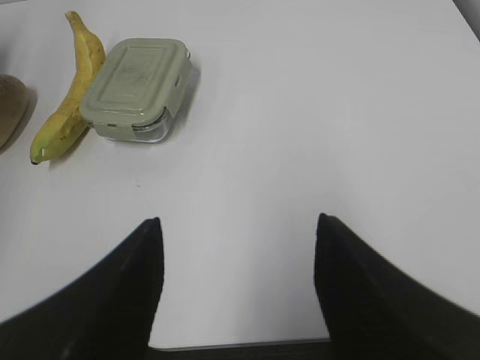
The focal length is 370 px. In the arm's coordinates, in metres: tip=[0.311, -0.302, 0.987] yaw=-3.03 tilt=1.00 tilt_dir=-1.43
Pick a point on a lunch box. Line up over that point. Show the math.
Lunch box: pixel (136, 89)
Where the gripper would land: (245, 344)
Gap right in the picture ≈ -0.117 m
Gap up in the picture ≈ 0.257 m
Picture right, in the arm's axes = (cos(yaw), sin(yaw)) = (cos(-3.03), sin(-3.03)) = (-0.994, -0.111)
Picture up, in the arm's axes = (-sin(yaw), cos(yaw)) = (0.111, -0.994)
Move = gap right · picture right + gap up · picture up = -0.117 · (-0.994, -0.111) + 0.257 · (0.111, -0.994) = (0.145, -0.242) m
Goal = tip + move = (0.311, -0.302) + (0.145, -0.242) = (0.456, -0.544) m
Distance to move = √(0.145² + (-0.242)²) = 0.282 m
Lined up before the move (within 0.02 m)? 0.282 ≥ 0.02, so no
